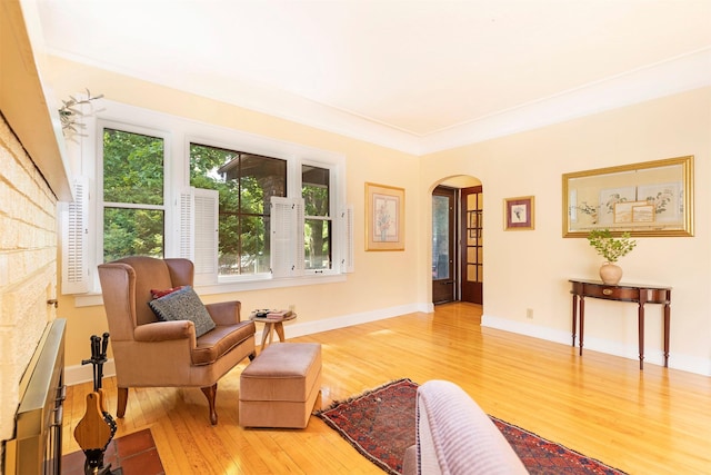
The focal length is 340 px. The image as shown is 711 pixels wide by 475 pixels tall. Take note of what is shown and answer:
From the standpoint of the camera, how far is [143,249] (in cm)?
310

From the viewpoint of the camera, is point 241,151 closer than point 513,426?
No

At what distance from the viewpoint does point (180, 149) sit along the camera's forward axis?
3242 mm

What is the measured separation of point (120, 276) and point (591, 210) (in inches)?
174

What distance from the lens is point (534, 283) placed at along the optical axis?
13.7ft

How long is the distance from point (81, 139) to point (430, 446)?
340 cm

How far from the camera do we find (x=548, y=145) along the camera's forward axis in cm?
405

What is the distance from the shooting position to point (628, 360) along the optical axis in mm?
3328

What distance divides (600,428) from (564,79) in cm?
318

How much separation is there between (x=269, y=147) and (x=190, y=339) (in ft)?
7.97

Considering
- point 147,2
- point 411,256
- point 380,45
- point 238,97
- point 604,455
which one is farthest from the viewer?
point 411,256

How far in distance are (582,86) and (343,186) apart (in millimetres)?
2903

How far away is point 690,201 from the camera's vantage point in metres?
3.09

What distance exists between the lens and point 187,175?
327cm

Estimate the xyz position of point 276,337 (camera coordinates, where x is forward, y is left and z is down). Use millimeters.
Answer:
(3971, 941, 1184)

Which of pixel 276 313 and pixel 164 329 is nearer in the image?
pixel 164 329

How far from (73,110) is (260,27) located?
5.24ft

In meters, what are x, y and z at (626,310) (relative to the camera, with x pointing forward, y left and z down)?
(3.46, -2.79, 0.76)

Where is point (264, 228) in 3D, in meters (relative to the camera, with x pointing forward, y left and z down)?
(3.92, 1.06, -0.10)

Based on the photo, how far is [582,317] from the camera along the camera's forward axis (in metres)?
3.48

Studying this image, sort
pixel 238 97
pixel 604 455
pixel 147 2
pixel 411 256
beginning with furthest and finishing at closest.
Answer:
1. pixel 411 256
2. pixel 238 97
3. pixel 147 2
4. pixel 604 455

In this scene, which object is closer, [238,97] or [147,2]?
[147,2]

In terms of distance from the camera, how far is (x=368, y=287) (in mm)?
4871
